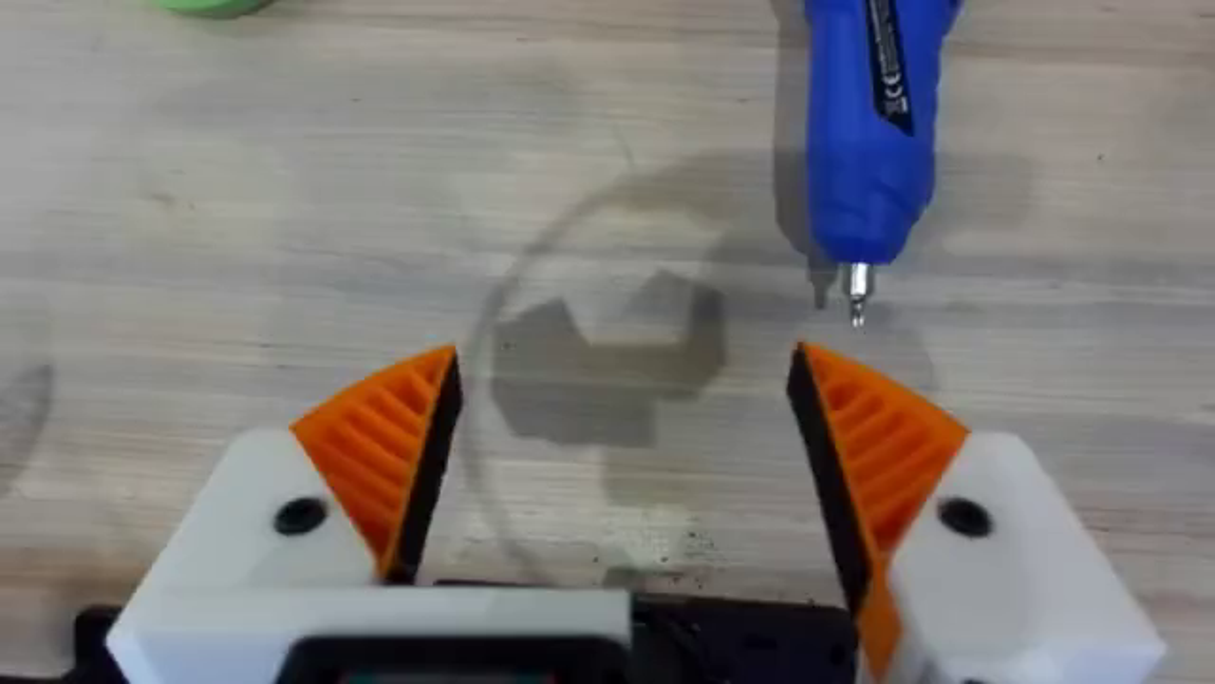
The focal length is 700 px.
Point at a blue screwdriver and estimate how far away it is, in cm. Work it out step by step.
Pixel: (876, 37)
Edges: (807, 163), (933, 163)
Apparent size = 933 - 807 = 126 px
Real size ≈ 4.3 cm
Depth = focal length * real size / apparent size = 700 * 4.3 / 126 = 23.9 cm
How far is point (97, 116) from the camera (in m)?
0.297
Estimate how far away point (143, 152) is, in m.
0.299
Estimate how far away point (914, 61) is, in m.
0.241
